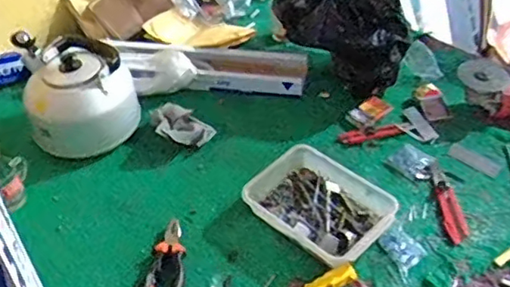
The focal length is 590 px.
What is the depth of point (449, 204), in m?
1.040
